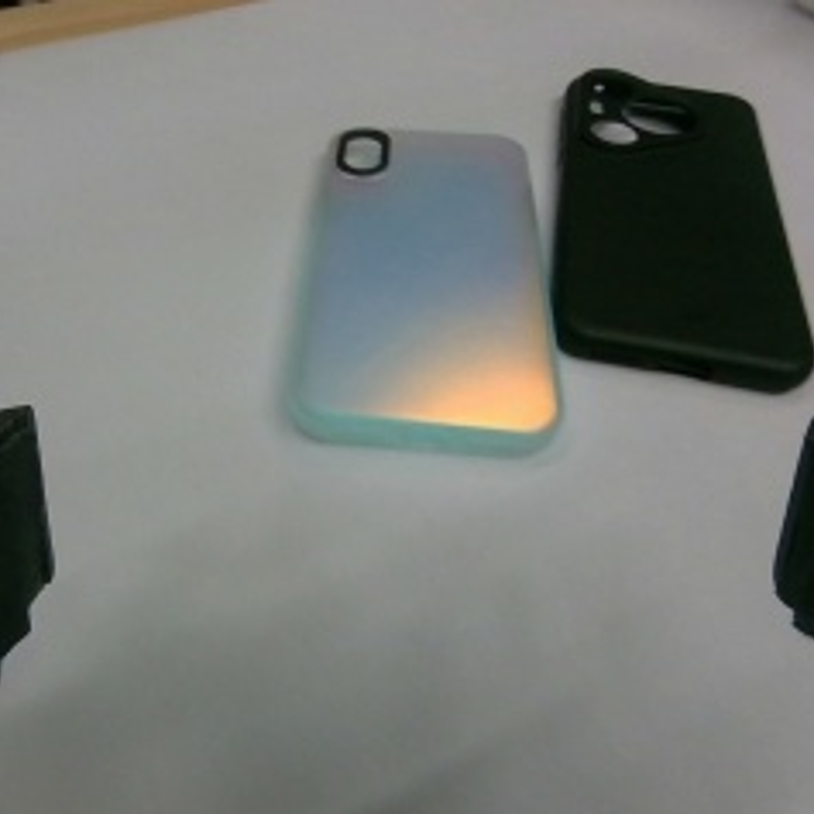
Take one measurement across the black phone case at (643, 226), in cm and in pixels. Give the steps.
Real span ≈ 7.7 cm
Edge pixels: (559, 222), (785, 235)
Span in the image = sqrt((785 - 559)^2 + (235 - 222)^2) = 226 px
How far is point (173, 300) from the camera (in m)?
0.236
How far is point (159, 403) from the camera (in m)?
0.209
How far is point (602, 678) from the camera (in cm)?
16.4
